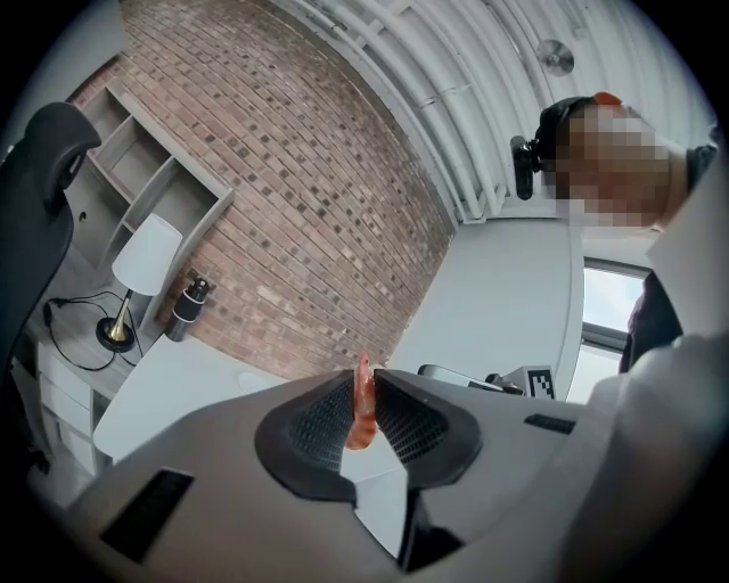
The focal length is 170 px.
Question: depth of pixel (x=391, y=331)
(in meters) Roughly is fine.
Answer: Around 1.27 meters.

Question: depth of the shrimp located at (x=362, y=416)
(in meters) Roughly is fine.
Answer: Around 0.10 meters.

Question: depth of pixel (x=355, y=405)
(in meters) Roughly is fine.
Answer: Around 0.10 meters.

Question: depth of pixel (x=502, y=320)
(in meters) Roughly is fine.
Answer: Around 0.98 meters.

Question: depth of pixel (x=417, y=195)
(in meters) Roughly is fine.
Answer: Around 1.20 meters.

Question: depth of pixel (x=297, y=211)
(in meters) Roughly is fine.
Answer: Around 0.74 meters.

